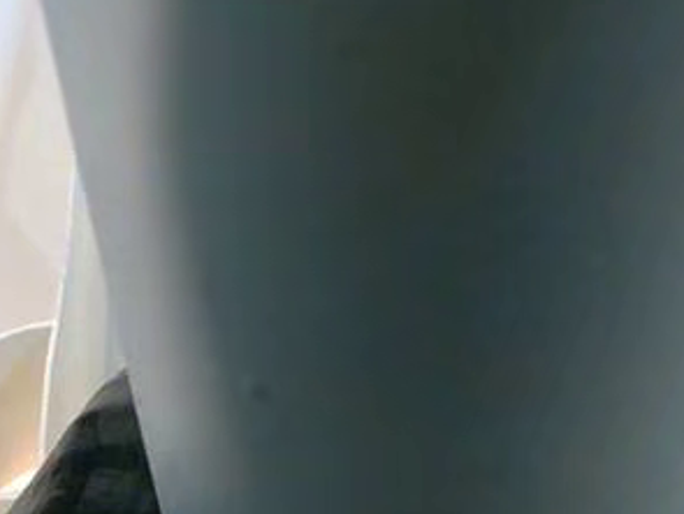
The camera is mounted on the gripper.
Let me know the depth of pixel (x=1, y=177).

23.3 cm

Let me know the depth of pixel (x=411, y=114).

4.5 cm

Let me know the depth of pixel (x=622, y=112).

4.5 cm

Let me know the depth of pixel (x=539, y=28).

4.3 cm

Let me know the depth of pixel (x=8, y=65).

28.1 cm

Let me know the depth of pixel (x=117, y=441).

6.7 cm

